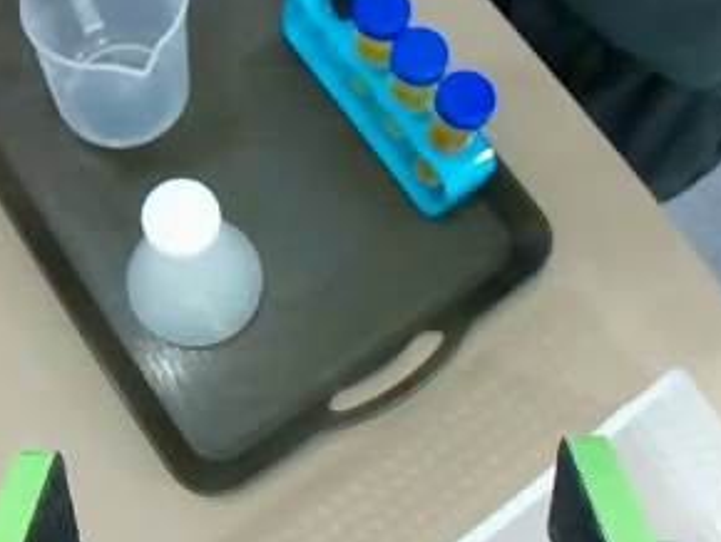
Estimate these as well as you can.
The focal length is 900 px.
Q1. Range to the dark tray seen at (247, 413)?
A1. 0.548 meters.

Q2. Length of the straight line joining the translucent conical flask seen at (195, 264) and the dark tray seen at (247, 413)?
A2. 0.129 meters.

Q3. Kindly provide the distance between the spot at (535, 399) and the blue rack seen at (349, 68).
A3. 0.244 meters.

Q4. From the camera, how far is the blue rack seen at (349, 68)?
A4. 0.561 meters.

Q5. Compute the depth of the translucent conical flask seen at (195, 264) in camera coordinates.
A5. 0.458 meters.

Q6. The spot at (83, 466) further away than the spot at (600, 108)? True or false?
A6. False.

